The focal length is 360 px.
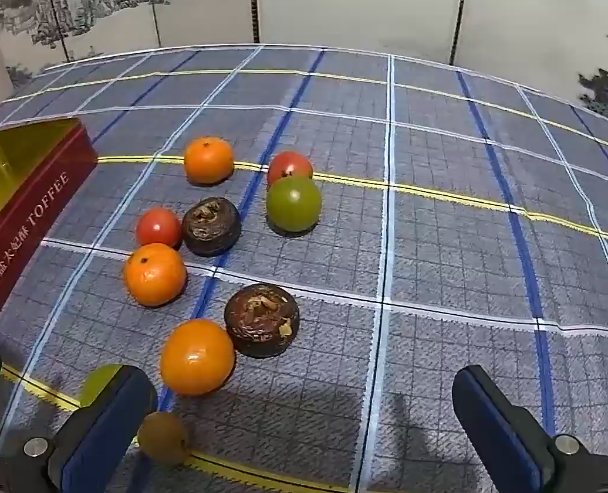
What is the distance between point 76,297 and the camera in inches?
8.04

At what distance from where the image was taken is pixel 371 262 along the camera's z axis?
22.3 cm

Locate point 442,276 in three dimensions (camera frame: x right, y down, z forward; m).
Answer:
(0.087, 0.019, 0.215)

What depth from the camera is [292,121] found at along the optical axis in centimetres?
34.1

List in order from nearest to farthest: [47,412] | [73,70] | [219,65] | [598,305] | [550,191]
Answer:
[47,412] < [598,305] < [550,191] < [219,65] < [73,70]

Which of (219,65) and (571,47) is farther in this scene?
(571,47)

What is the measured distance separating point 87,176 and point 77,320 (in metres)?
0.16

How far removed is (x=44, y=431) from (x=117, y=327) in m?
0.08

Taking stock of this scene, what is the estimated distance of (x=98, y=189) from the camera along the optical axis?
0.28 meters

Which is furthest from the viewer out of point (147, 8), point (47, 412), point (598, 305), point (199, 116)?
point (147, 8)

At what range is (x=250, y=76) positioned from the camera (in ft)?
1.40

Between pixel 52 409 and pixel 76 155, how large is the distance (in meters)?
0.22

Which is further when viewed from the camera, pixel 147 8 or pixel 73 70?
pixel 147 8

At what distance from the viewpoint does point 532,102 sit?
16.43 inches

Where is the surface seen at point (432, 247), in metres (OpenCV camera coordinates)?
(0.086, 0.000, 0.232)

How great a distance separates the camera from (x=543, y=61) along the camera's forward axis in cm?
61.5

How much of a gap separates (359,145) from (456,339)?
193 millimetres

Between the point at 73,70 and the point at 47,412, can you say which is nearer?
the point at 47,412

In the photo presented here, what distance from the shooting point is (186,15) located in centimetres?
89.4

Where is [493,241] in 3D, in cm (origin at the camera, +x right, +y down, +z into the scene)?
(13.7, -0.5, 23.5)

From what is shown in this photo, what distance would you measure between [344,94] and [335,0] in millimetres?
516

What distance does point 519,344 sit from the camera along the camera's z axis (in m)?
0.18

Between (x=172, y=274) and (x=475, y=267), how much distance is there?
18.9 cm
